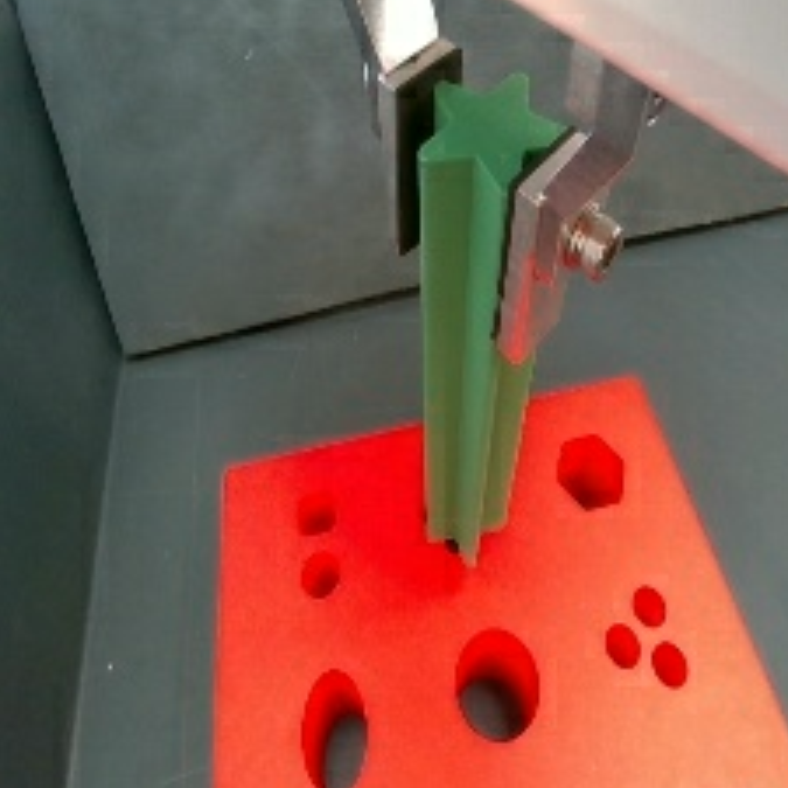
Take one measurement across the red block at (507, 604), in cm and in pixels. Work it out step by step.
Actual span ≈ 23.3 cm
Opposite edges: (222, 604), (733, 604)
Span in the image = 733 - 222 = 511 px
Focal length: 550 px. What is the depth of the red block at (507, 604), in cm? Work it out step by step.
Depth = focal length * actual span / span in the image = 550 * 23.3 / 511 = 25.1 cm
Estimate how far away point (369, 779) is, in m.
0.21
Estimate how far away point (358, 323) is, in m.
0.41
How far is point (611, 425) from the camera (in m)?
0.30
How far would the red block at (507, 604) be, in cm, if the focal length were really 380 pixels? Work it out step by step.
Depth = focal length * actual span / span in the image = 380 * 23.3 / 511 = 17.3 cm
